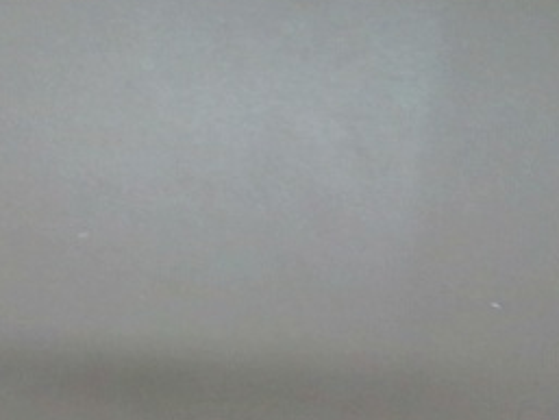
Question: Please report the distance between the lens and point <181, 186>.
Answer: 0.556 m

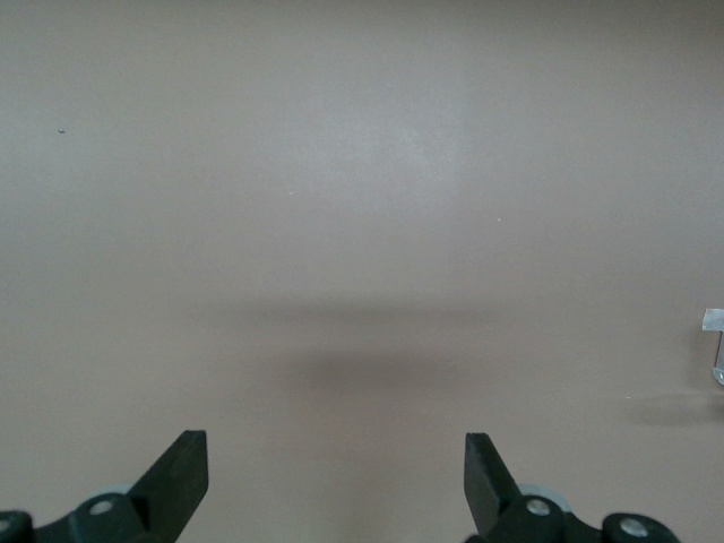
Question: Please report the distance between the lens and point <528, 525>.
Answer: 0.098 m

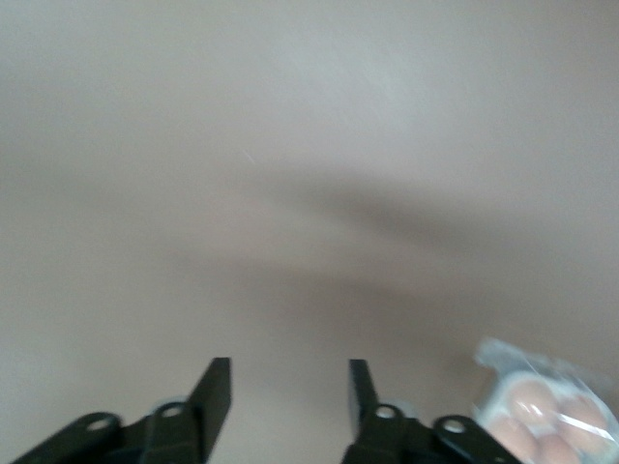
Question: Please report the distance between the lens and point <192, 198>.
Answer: 0.402 m

